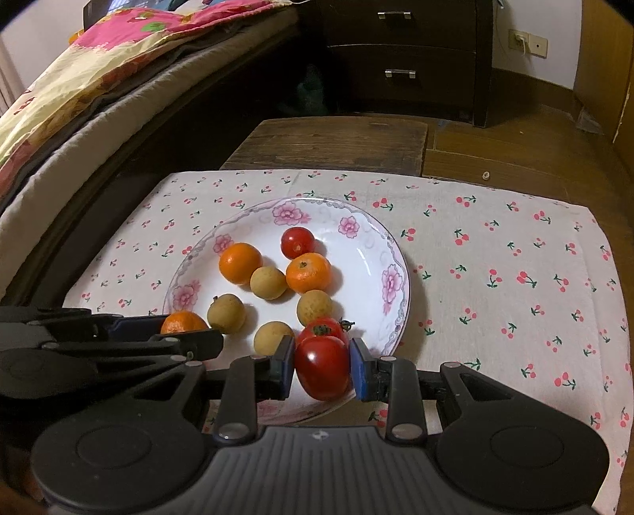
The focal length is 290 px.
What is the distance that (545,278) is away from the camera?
0.19m

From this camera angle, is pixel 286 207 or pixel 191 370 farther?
pixel 286 207

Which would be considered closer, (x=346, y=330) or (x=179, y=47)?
(x=346, y=330)

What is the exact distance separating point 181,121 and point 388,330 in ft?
1.59

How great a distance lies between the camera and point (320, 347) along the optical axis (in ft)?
0.44

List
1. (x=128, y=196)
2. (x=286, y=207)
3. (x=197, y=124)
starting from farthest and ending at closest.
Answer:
(x=197, y=124), (x=128, y=196), (x=286, y=207)

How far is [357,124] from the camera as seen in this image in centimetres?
39.5

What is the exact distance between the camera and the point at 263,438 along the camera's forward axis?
0.06 m

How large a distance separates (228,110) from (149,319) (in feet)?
1.71

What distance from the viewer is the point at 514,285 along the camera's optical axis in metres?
0.20

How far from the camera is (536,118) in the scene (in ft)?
2.54

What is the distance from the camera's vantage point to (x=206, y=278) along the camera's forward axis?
244 mm

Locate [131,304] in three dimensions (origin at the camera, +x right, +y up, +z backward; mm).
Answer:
(-198, -30, -265)

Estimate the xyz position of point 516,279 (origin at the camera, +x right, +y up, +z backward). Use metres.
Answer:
(0.160, -0.003, -0.201)

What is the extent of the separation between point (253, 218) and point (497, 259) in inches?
8.53

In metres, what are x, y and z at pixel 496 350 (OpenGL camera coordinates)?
(0.125, -0.053, -0.177)

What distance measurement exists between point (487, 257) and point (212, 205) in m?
0.30

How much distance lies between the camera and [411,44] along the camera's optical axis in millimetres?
628

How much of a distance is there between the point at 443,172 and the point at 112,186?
0.72 meters

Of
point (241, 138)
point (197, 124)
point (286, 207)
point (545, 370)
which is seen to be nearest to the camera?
point (545, 370)

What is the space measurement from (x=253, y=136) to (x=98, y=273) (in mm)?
314

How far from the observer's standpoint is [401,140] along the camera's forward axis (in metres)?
0.35

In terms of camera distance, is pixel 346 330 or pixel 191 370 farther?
pixel 346 330
